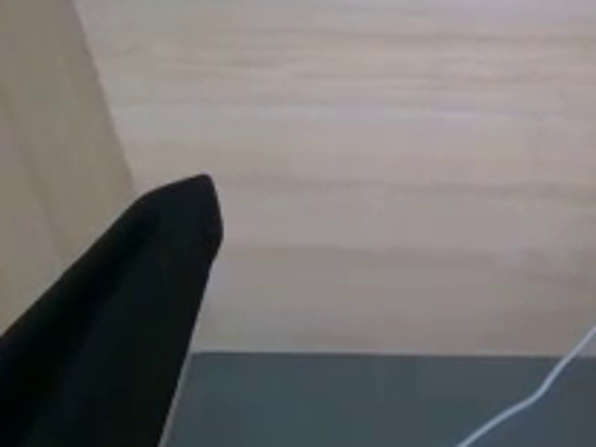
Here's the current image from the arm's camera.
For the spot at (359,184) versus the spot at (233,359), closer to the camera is the spot at (359,184).
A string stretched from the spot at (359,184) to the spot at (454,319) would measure 0.251 m.
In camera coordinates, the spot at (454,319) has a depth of 1.204 m.
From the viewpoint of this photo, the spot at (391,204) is 1.076 m away.
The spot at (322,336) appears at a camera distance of 1.265 m.
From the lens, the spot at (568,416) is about 1.174 m away.
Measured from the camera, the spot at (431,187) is 1.048 m away.
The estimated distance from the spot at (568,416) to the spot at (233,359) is 0.436 m.
